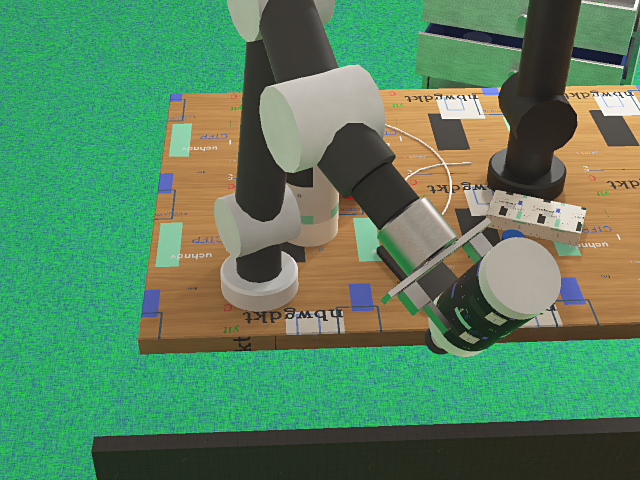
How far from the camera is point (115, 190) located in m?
3.031

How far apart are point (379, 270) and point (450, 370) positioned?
110.9 cm

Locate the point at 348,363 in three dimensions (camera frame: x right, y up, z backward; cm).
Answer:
(7.1, -30.8, -244.0)

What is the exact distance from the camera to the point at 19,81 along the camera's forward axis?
3.581 metres

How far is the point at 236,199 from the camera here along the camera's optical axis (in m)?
1.231

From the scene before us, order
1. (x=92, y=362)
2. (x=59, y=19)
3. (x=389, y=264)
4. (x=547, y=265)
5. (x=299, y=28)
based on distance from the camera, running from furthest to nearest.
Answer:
(x=59, y=19), (x=92, y=362), (x=389, y=264), (x=299, y=28), (x=547, y=265)

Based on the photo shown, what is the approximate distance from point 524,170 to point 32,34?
288.6 centimetres

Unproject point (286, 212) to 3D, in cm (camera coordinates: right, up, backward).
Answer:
(-4.3, 3.5, -124.7)

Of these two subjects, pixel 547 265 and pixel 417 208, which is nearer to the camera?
pixel 547 265

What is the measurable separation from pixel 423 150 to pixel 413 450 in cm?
72.8

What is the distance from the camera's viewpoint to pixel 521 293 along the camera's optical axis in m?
0.767

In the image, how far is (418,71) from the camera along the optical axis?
106.50 inches

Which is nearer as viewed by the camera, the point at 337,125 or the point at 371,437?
the point at 337,125

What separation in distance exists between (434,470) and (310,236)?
18.67 inches

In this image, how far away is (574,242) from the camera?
4.669ft

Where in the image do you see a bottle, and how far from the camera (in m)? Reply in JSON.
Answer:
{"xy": [495, 297], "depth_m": 0.761}

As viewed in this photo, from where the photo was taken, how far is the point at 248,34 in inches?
39.81

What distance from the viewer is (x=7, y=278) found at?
268.9cm
